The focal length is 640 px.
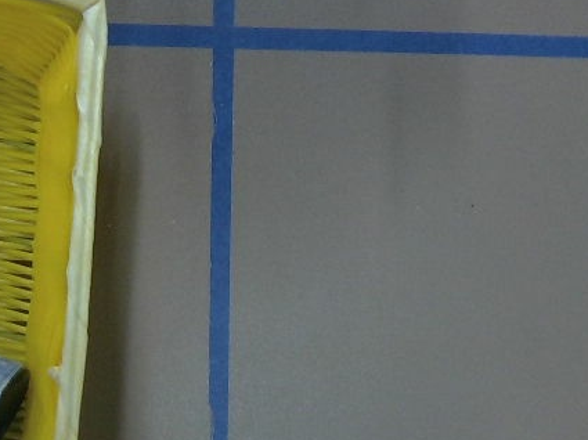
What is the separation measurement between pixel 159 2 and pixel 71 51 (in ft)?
0.254

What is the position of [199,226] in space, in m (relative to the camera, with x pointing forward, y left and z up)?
(0.311, 0.046, -0.003)

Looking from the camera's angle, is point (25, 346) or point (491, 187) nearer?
point (25, 346)

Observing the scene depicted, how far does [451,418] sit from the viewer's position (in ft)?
1.080

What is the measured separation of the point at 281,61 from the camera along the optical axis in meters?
0.309

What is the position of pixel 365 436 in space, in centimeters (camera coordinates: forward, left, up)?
(32.6, -3.7, -11.2)

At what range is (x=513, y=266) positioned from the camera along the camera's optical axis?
1.071 ft

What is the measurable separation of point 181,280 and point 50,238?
6.9 centimetres

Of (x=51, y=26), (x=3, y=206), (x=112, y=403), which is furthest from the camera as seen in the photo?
(x=112, y=403)

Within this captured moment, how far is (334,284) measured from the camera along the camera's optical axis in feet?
1.048

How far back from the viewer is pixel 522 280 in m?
0.327

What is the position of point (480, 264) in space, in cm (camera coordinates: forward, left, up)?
(32.5, -9.4, -2.3)

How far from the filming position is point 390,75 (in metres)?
0.314

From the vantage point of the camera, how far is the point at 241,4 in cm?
30.6

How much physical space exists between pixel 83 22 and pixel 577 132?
0.780ft

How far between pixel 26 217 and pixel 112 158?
4.8 cm

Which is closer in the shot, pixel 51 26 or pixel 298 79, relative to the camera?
pixel 51 26

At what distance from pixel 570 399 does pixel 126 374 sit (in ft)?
0.752

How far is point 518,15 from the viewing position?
31.8 centimetres

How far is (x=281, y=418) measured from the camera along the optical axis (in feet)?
1.055

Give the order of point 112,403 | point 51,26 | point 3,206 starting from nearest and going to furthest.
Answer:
point 51,26
point 3,206
point 112,403

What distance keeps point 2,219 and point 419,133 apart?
0.203 m
